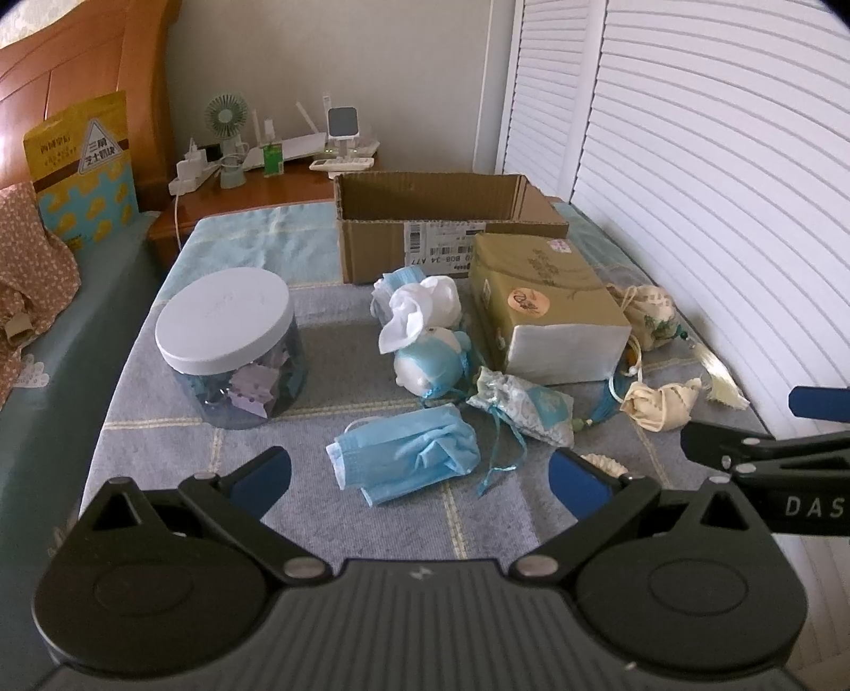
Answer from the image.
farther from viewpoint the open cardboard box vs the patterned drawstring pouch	The open cardboard box
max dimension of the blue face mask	82 mm
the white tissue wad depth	247 mm
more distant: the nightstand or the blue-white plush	The nightstand
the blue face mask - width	47 mm
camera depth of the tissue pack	255 mm
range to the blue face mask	216 mm
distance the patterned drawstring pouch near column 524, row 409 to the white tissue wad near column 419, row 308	92 mm
